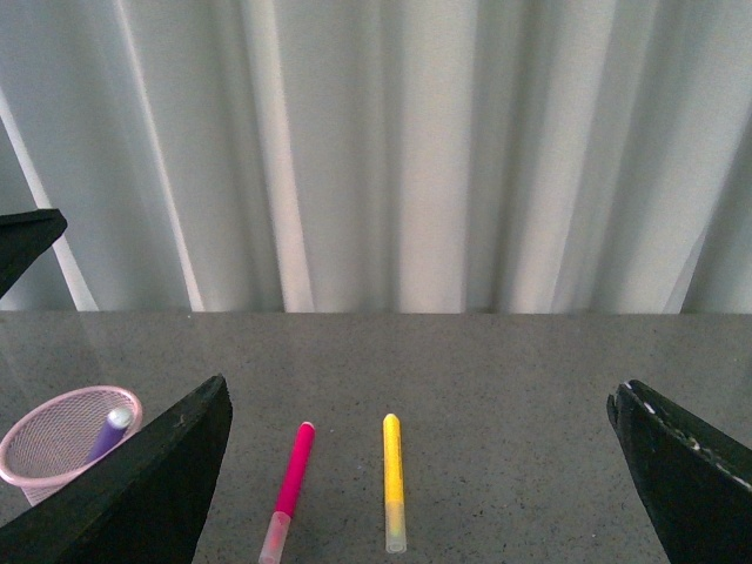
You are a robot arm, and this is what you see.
> What horizontal-and-vertical displacement aligns the gripper with the pink pen at (303,441)? [cm]
Left 7.7 centimeters, then down 27.7 centimeters
> How far must the arm move sideways so the gripper is aligned with the purple pen at (119,420)? [cm]
Left 19.6 centimeters
> If the hand keeps moving straight where it points, how far until the fingertips are level with the pink pen at (303,441)? [cm]
23.3 centimeters
> What's the distance between the gripper's fingertips and the yellow marker? [cm]
34.9 centimeters
> Find the gripper-frame vertical offset from the pointing axis to the purple pen at (119,420). [cm]
Down 18.3 centimeters
